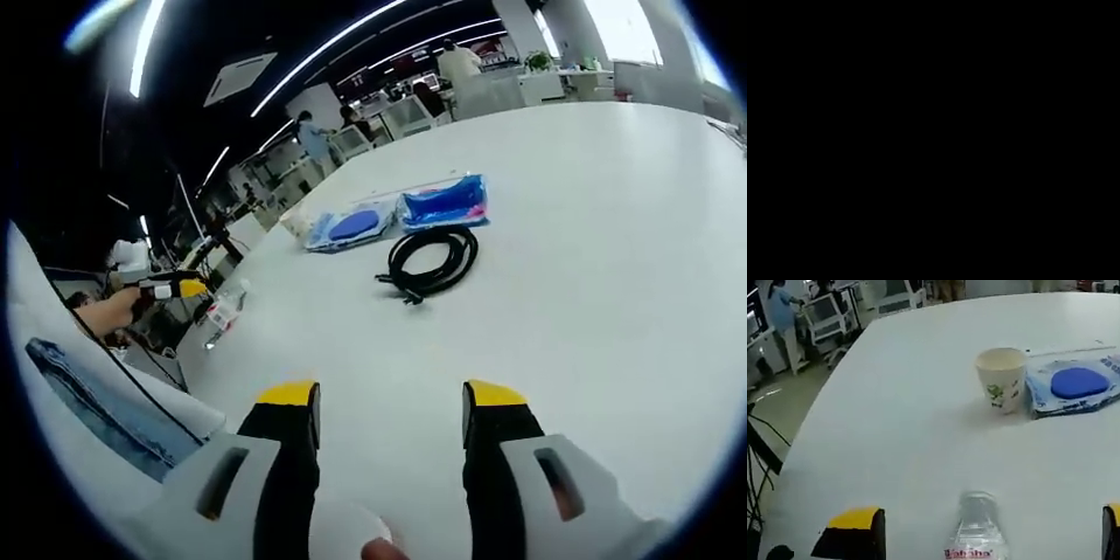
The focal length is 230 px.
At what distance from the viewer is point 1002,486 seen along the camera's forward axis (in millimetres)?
245

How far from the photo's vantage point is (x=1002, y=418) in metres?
0.324

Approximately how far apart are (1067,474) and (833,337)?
290.4cm

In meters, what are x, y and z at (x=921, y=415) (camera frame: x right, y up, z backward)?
(-0.020, 0.008, -0.375)

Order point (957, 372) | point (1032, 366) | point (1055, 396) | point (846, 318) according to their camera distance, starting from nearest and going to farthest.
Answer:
point (1055, 396) → point (1032, 366) → point (957, 372) → point (846, 318)

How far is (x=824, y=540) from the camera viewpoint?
7.8 centimetres

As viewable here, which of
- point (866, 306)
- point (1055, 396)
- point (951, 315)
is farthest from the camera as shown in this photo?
point (866, 306)

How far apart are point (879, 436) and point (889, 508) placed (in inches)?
5.08

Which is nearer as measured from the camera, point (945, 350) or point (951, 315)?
point (945, 350)

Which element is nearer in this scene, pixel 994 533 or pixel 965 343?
pixel 994 533

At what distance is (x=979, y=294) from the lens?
4.597ft

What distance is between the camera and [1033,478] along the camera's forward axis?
0.240 m

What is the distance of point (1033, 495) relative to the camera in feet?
0.733

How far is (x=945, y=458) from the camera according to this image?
29.6 cm

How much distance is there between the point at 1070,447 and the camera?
0.828 feet

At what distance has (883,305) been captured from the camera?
7.522ft

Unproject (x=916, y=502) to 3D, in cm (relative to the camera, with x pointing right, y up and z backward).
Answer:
(-2.4, -9.5, -25.9)

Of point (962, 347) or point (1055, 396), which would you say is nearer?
point (1055, 396)

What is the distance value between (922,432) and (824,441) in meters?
0.195

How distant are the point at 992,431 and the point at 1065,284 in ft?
9.956

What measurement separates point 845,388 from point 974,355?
1.002ft

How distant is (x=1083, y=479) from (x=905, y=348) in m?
0.531

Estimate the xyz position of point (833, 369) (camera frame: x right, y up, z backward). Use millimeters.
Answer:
(-1295, 605, -2702)
